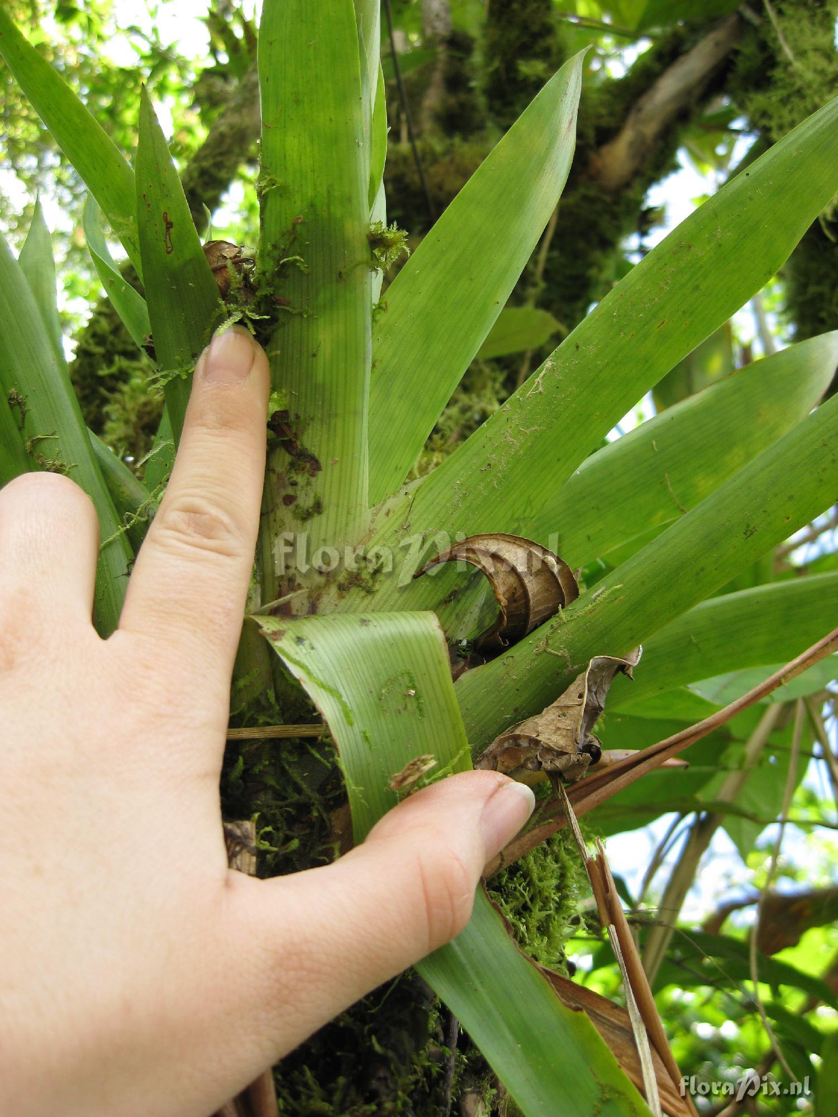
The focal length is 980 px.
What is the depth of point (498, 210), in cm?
25.4
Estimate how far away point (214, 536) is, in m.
0.200
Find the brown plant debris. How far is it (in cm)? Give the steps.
Pixel: (561, 727)
Endpoints: (497, 771), (640, 653)
Apparent size = √((640 − 497)² + (771 − 653)²) = 185 px
Physical size ≈ 4.1 cm
Depth = focal length × physical size / apparent size = 980 × 4.1 / 185 = 21.7 cm
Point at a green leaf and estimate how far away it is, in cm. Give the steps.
Pixel: (463, 279)
Endpoints: (370, 497), (581, 55)
Apparent size = √((581 − 370)² + (497 − 55)²) = 490 px
Physical size ≈ 12.7 cm
Depth = focal length × physical size / apparent size = 980 × 12.7 / 490 = 25.4 cm
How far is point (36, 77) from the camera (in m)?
0.238
